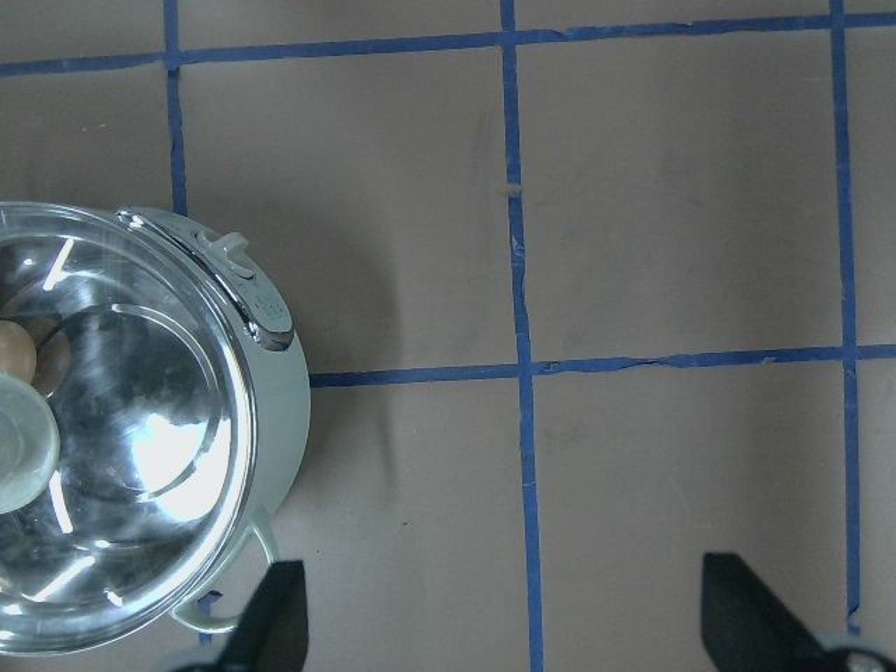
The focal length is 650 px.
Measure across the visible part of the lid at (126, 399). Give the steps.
Physical size: about 21.4 cm
Opposite edges: (126, 227), (126, 632)
Apparent size = 632 - 227 = 405 px
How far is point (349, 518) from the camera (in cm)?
47.3
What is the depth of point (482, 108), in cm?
46.1
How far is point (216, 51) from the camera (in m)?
0.461
